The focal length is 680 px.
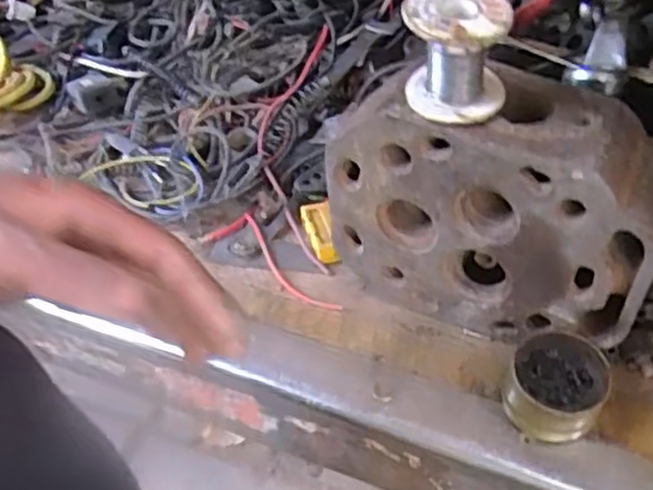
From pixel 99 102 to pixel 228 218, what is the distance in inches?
7.07

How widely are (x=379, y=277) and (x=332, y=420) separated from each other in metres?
0.10

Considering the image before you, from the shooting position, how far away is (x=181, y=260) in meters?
0.32

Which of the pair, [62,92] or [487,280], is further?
[62,92]

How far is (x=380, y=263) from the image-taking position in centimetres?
47.2

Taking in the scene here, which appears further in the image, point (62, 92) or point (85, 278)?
point (62, 92)

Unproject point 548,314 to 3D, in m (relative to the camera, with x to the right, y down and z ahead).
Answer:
(0.144, 0.044, 0.424)

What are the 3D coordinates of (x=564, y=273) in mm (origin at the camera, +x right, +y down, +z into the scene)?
(144, 17, 399)

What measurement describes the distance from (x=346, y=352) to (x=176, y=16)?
0.43m

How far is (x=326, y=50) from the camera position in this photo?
2.183ft

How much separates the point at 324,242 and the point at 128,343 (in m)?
0.16

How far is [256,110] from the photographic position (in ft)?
2.04

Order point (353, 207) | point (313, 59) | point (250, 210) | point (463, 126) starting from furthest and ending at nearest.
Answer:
point (313, 59) → point (250, 210) → point (353, 207) → point (463, 126)

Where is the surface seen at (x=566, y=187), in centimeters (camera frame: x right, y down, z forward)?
(13.0, -3.1, 36.1)

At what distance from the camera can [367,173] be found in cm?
42.6

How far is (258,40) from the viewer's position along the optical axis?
0.68m

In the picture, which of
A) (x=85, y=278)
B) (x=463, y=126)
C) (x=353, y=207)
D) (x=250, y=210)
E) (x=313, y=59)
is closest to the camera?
(x=85, y=278)

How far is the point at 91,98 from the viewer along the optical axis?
2.220 ft

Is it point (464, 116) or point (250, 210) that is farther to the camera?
point (250, 210)

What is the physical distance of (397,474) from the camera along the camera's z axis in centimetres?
47.2

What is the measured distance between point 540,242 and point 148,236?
0.702 feet

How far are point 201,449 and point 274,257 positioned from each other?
343 mm

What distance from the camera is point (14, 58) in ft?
2.38
